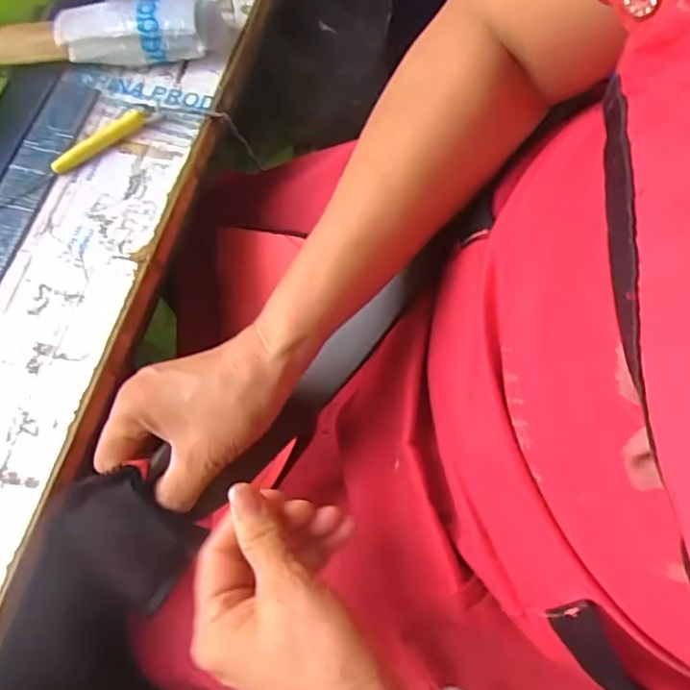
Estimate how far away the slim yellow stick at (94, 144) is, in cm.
43.0
